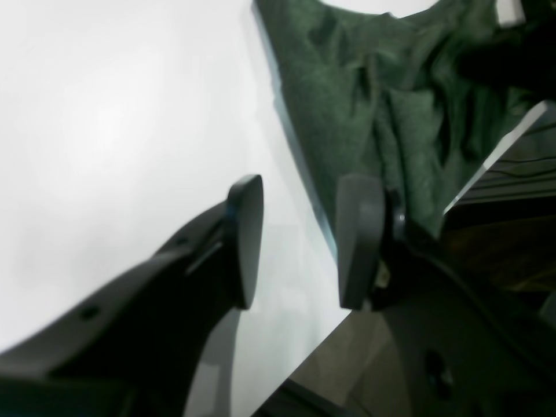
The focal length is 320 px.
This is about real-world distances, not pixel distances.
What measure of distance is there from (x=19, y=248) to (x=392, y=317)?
148 mm

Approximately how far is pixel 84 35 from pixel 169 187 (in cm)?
7.8

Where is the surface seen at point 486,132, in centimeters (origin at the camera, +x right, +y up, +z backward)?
(25.4, 9.3, -36.0)

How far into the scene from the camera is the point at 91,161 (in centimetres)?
15.4

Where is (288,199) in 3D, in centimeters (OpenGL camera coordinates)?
(0.8, 0.6, -21.0)

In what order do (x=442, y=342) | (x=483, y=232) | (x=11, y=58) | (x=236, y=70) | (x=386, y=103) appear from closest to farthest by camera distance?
(x=442, y=342) < (x=11, y=58) < (x=236, y=70) < (x=386, y=103) < (x=483, y=232)

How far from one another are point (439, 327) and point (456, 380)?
1.1cm

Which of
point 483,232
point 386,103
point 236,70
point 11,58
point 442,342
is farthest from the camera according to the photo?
point 483,232

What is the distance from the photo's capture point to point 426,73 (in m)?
0.298

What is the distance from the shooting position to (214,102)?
0.186m

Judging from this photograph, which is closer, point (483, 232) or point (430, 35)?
point (430, 35)

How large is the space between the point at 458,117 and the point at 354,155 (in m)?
0.180

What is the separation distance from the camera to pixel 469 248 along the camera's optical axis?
0.877 m

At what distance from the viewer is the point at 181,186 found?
0.572ft

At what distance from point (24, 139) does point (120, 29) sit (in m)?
0.069

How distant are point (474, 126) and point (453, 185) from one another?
0.273 ft

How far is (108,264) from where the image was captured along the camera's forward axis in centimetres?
15.5

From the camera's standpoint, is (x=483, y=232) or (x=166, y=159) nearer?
(x=166, y=159)

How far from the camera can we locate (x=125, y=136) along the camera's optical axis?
162 millimetres

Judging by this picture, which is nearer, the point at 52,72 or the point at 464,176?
the point at 52,72

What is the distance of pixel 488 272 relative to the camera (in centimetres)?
84.1

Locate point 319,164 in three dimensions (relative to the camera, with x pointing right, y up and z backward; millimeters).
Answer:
(29, 30, -213)

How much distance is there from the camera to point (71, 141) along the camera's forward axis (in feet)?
0.492
